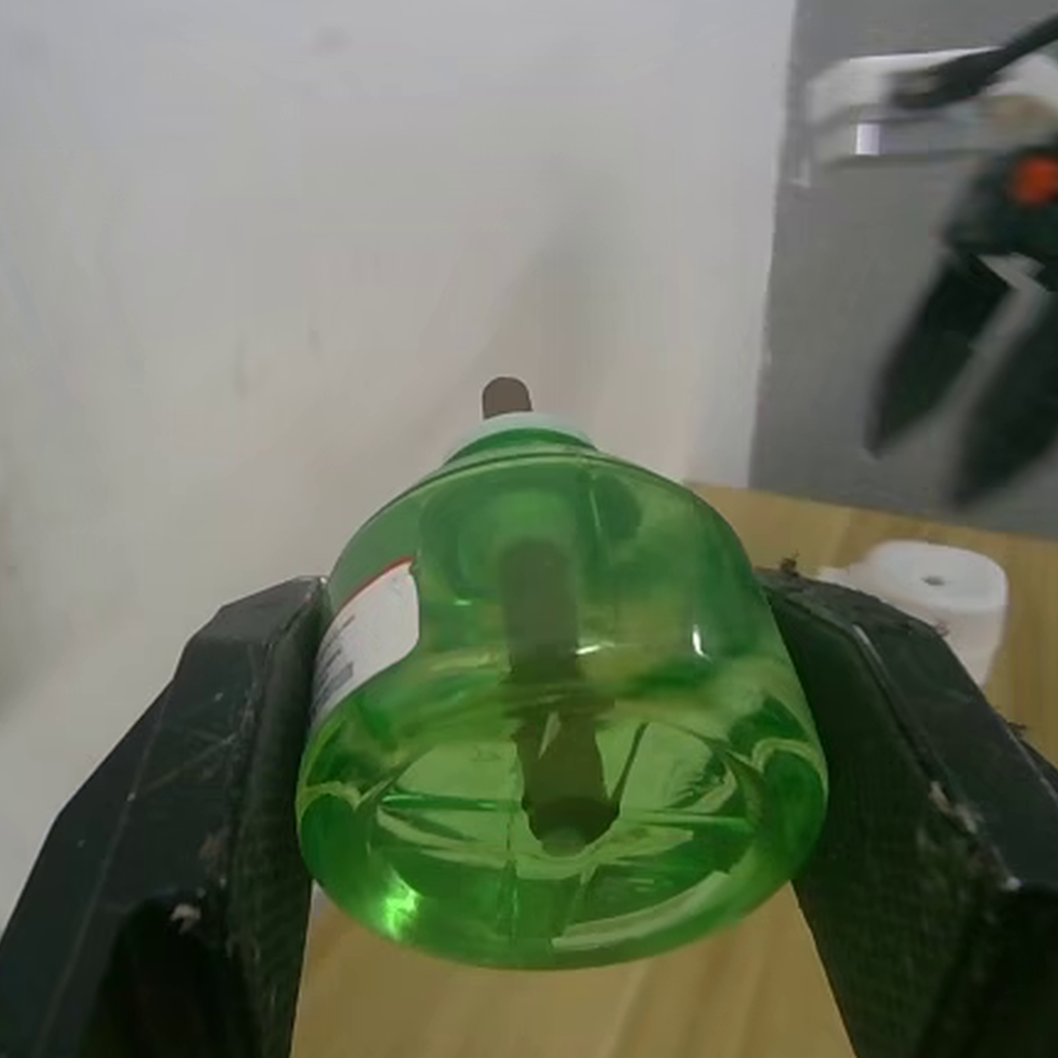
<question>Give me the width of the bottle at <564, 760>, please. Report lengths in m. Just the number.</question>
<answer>0.05</answer>
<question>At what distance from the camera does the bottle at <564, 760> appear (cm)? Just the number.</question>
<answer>7</answer>
